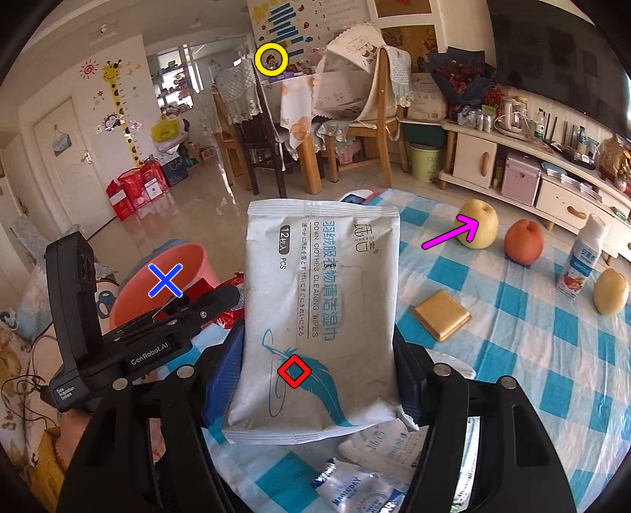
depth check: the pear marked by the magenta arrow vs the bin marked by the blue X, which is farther bin
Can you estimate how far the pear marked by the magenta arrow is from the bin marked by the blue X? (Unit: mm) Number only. 578
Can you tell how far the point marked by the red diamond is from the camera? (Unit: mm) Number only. 98
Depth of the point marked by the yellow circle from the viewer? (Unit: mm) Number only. 1916
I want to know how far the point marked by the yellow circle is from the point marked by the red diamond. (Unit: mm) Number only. 2912
